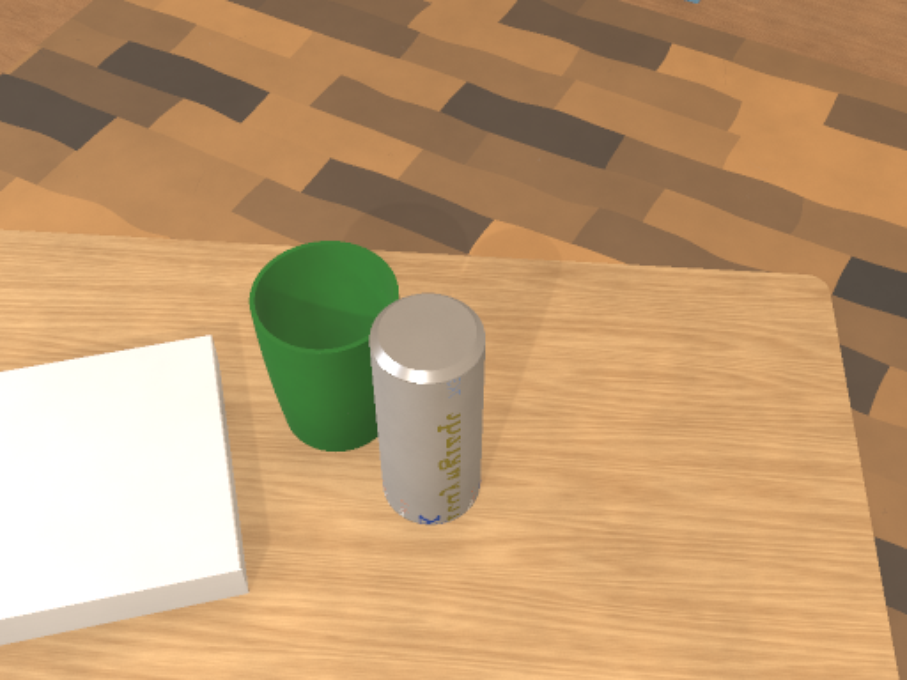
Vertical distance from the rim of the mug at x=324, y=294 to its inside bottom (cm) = 10 centimeters
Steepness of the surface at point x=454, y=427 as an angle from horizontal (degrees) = 90°
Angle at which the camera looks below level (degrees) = 51°
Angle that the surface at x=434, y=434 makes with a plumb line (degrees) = 0°
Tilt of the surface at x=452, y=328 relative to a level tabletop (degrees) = 0°
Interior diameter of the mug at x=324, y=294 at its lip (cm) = 7 centimeters
